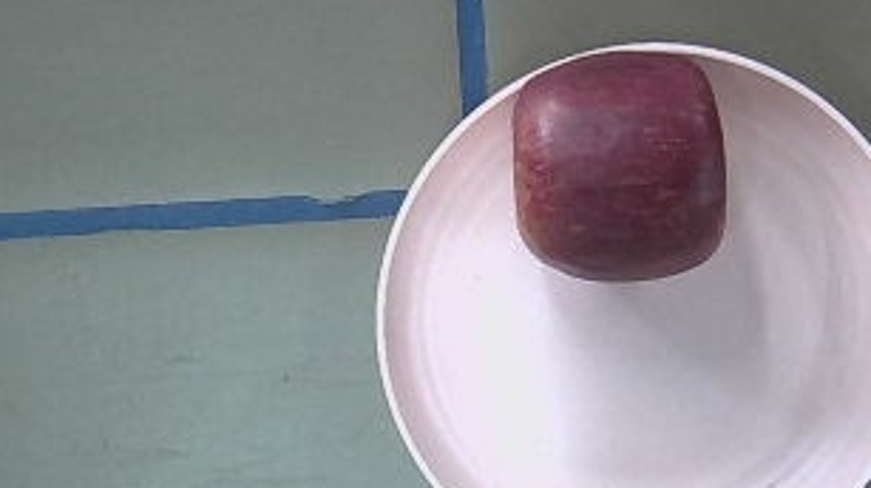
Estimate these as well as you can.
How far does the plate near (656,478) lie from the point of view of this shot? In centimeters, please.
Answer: 50.5 cm
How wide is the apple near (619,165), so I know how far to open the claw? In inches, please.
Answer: 2.6 in
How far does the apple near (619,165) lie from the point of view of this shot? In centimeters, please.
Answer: 40.8 cm
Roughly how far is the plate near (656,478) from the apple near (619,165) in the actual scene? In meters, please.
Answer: 0.143 m
